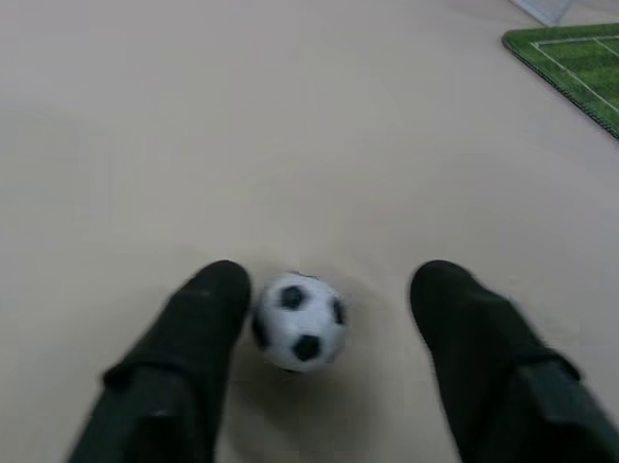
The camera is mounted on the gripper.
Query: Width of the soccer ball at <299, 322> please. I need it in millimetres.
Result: Probably around 23 mm.
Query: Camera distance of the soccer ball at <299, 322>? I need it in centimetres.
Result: Estimated at 9.1 cm.
